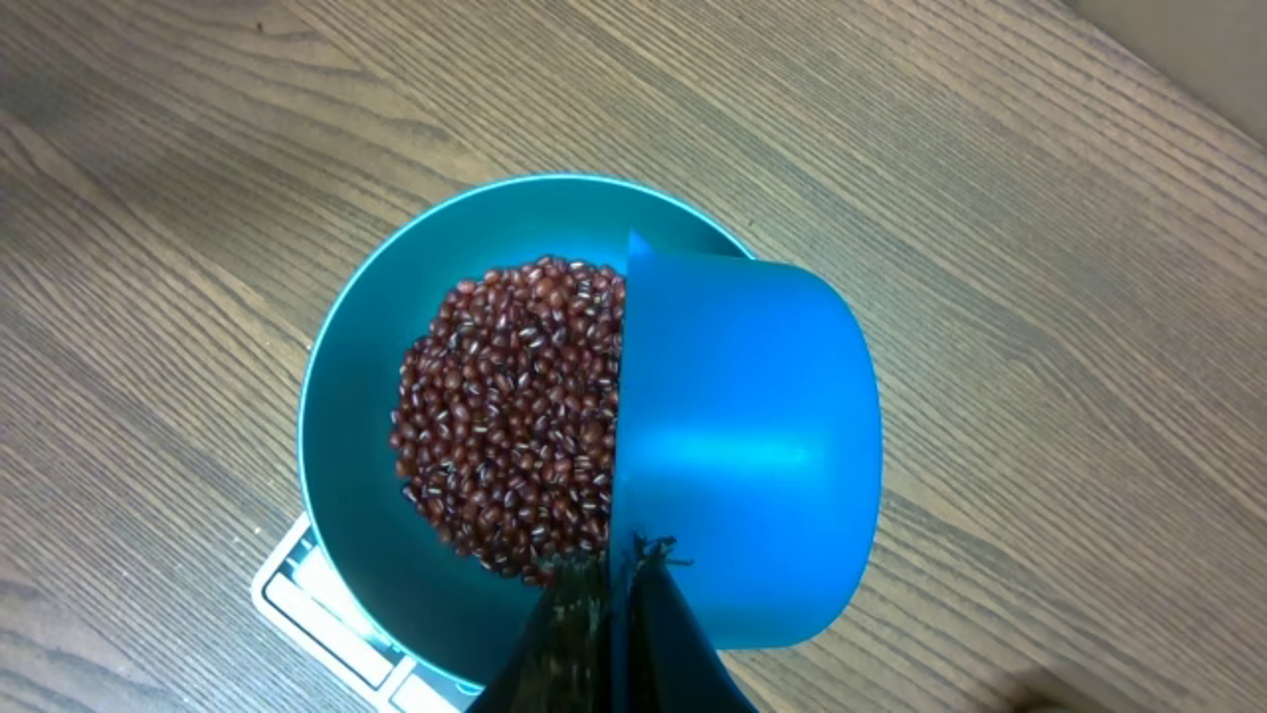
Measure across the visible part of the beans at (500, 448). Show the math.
True size: about 11.7 cm
Opposite edges: (490, 569), (517, 268)
Apparent size = sqrt((517 - 490)^2 + (569 - 268)^2) = 302 px
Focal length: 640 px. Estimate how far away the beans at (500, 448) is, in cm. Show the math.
Depth = focal length * true size / apparent size = 640 * 11.7 / 302 = 24.8 cm
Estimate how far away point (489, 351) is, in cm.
24.4
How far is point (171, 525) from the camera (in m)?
0.294
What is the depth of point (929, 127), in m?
0.325
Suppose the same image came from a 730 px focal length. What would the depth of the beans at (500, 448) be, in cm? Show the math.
Depth = focal length * true size / apparent size = 730 * 11.7 / 302 = 28.3 cm
